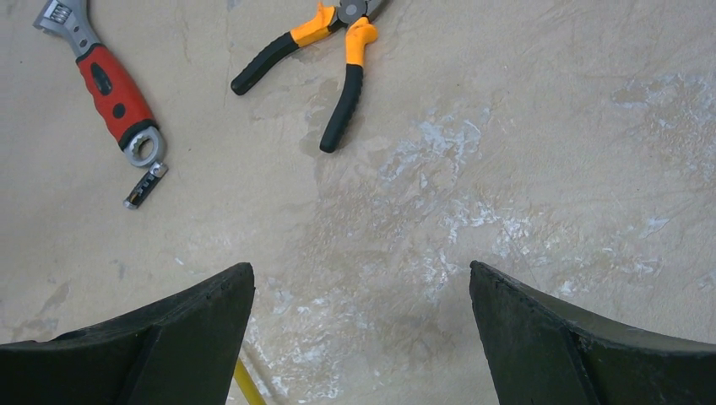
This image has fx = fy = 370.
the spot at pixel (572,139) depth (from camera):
20.8 cm
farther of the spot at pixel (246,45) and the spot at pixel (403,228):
the spot at pixel (246,45)
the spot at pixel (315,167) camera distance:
24.9 cm
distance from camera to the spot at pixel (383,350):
21.4 cm
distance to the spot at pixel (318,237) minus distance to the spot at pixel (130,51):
-8.3 cm
